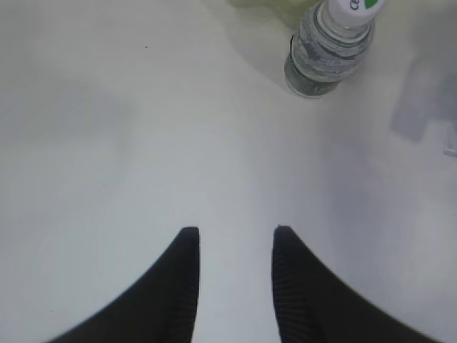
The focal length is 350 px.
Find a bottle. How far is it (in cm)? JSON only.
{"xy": [332, 39], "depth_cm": 24.8}
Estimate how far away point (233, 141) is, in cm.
39.2
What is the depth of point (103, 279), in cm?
40.1
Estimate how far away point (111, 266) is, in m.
0.400
